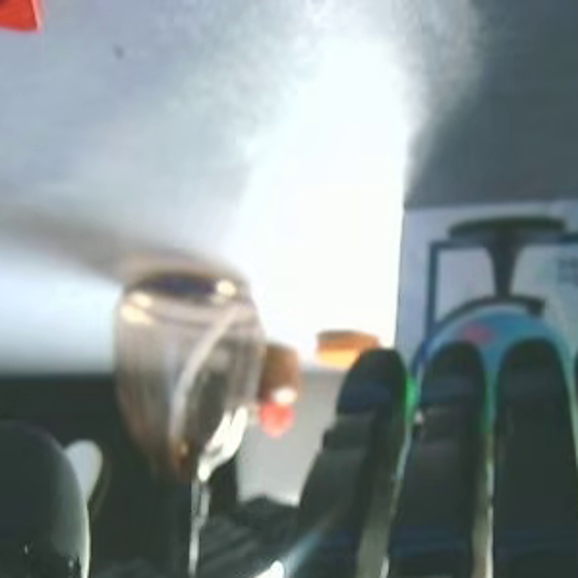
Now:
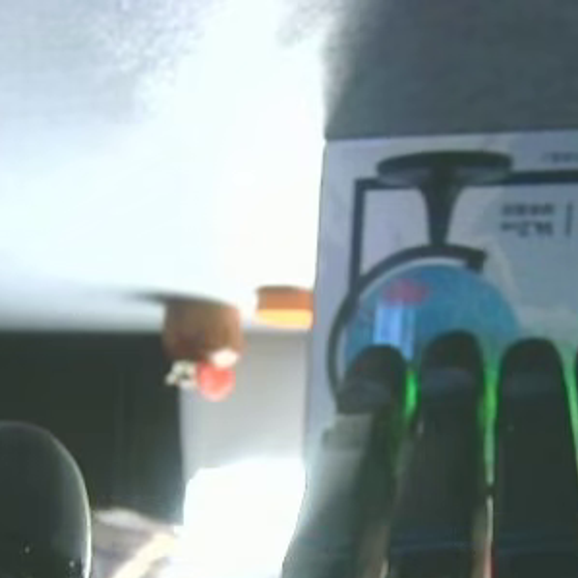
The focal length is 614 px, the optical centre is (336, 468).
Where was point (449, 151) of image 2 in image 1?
[511, 216]
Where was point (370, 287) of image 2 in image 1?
[443, 331]
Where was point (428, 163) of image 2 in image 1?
[492, 226]
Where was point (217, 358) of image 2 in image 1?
[278, 396]
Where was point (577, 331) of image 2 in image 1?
out of view
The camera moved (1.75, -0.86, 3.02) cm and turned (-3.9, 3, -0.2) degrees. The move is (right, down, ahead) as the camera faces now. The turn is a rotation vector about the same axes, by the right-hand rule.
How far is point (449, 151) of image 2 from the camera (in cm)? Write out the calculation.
In image 1: (511, 216)
Lens distortion: small
Without the rotation = (511, 216) rotated by (3.9, -3, 0.2) degrees = (482, 170)
Parallax in x = 482 - 449 = 33 px
Pixels from centre = 482 - 336 = 146 px
Depth = (focal length · move right - pixels from centre · move ahead) / parallax = (614 · 1.75 - 146 · 3.02) / 33 = (1074.5 - 440.92) / 33 = 633.58 / 33 = 19.2 cm
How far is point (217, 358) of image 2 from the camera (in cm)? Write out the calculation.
In image 1: (278, 396)
Lens distortion: small
Without the rotation = (278, 396) rotated by (3.9, -3, 0.2) degrees = (245, 352)
Parallax in x = 245 - 217 = 28 px
Pixels from centre = 245 - 336 = -91 px
Depth = (focal length · move right - pixels from centre · move ahead) / parallax = (614 · 1.75 - (-91) · 3.02) / 28 = (1074.5 - (-274.82)) / 28 = 1349.32 / 28 = 48.2 cm
